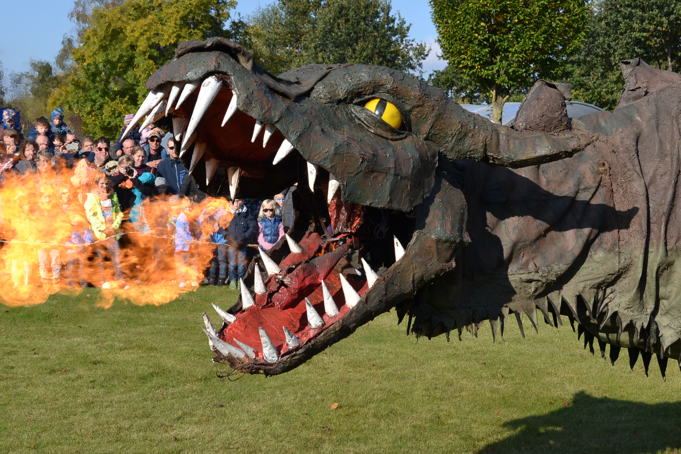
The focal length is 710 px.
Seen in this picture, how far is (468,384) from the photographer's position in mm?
7958

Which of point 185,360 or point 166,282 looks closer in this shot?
point 185,360

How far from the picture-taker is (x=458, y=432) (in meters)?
6.53

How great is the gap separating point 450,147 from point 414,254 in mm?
516

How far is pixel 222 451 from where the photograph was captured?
234 inches

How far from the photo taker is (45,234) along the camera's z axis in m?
11.7

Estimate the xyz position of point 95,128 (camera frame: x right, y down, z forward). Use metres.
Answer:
(-11.12, -4.45, 32.14)

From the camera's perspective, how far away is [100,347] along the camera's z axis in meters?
8.95

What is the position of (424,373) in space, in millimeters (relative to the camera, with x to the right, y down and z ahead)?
(984, 1720, 8382)

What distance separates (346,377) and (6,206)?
7.34 metres

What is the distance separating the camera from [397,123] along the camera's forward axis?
10.3 feet

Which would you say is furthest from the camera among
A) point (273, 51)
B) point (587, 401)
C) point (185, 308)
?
point (273, 51)

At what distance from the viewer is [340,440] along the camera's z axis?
6.26 metres

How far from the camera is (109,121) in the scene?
31.3 m

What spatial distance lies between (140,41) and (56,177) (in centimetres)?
1979

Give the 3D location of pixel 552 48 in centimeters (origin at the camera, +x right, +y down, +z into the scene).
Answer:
(813, -685, 2767)

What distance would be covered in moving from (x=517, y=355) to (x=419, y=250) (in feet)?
21.6

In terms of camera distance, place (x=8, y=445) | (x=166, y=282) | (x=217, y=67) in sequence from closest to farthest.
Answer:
(x=217, y=67) → (x=8, y=445) → (x=166, y=282)

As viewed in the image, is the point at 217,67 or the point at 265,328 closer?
the point at 217,67

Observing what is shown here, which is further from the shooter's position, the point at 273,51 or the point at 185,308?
the point at 273,51

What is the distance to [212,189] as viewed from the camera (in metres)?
3.52

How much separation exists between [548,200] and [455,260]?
0.69m

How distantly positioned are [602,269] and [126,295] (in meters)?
9.86
